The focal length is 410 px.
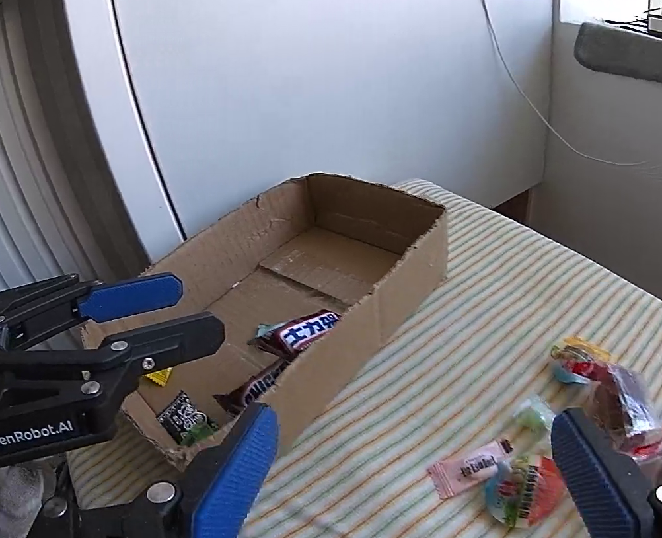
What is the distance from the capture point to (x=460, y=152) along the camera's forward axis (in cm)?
54.2

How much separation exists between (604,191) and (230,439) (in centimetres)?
69.1

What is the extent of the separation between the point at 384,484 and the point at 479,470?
0.053m

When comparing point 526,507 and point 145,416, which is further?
point 145,416

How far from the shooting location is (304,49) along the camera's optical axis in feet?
1.190

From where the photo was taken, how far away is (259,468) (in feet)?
0.318

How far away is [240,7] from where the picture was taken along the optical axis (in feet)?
1.014

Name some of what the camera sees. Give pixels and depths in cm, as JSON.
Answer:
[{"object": "shallow cardboard box", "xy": [356, 340], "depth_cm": 24.3}, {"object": "pink candy", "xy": [472, 469], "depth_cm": 19.0}, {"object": "colourful round sweet", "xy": [524, 490], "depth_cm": 16.2}]

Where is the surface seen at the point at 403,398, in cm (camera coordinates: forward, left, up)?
(24.2, -4.4, -8.1)

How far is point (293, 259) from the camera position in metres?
0.372

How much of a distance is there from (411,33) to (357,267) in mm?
287

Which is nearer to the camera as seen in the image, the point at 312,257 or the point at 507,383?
the point at 507,383

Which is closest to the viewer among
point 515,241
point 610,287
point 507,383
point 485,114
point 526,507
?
point 526,507

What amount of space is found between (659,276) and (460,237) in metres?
0.436

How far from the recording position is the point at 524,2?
1.519 feet

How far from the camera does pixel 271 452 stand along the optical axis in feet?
0.346

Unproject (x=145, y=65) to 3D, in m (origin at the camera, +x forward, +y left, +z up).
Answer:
(0.291, 0.166, 0.173)

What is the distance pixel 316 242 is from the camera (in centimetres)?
39.2
